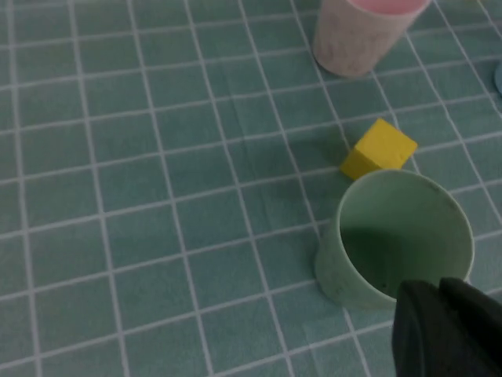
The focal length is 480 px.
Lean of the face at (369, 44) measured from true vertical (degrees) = 12°
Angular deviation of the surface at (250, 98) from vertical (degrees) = 90°
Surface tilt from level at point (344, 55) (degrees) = 78°
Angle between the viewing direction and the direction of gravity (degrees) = 29°
